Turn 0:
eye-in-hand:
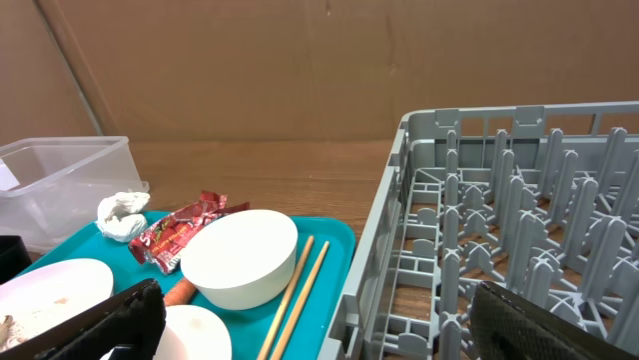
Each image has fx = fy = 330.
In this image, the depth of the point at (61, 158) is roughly 25.2 inches.
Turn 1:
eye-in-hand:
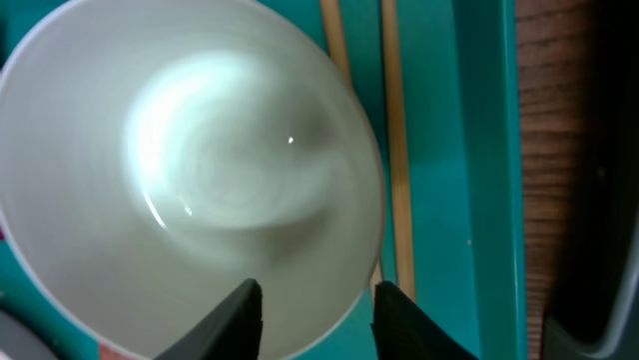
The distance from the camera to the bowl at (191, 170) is 5.3 inches.
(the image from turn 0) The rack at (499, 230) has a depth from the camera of 13.6 inches.
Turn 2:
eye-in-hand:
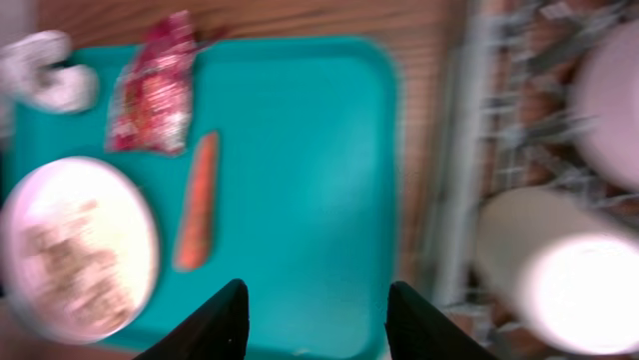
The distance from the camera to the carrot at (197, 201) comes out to 11.8 inches.
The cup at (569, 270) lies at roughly 5.6 inches from the camera.
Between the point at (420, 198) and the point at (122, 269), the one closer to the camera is the point at (420, 198).
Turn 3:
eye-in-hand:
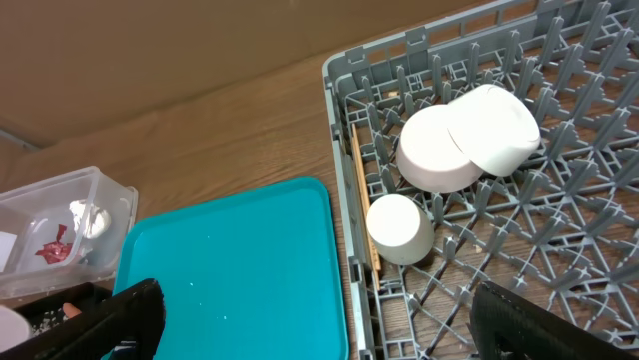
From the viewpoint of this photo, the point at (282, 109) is 25.6 inches away.
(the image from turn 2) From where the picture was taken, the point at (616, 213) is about 9.4 inches away.
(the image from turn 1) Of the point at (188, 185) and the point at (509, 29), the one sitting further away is the point at (188, 185).
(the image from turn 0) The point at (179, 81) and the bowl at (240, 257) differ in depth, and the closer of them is the bowl at (240, 257).
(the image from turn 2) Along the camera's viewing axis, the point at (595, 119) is 7.7 inches out.
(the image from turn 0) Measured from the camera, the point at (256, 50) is 25.1 inches away.
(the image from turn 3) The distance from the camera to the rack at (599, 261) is 13.9 inches.
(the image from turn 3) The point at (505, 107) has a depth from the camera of 14.8 inches.
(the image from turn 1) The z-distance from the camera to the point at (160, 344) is 4.4 inches.
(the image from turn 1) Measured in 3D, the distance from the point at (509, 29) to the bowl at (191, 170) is 5.1 inches.
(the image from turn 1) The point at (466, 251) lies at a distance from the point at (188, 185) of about 4.8 inches.
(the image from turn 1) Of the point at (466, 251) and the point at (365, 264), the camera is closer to the point at (365, 264).
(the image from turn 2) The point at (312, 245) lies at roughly 11.7 inches from the camera.
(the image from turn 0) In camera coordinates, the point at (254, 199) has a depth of 20.1 inches.
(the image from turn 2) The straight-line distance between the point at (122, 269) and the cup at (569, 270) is 14.5 inches.
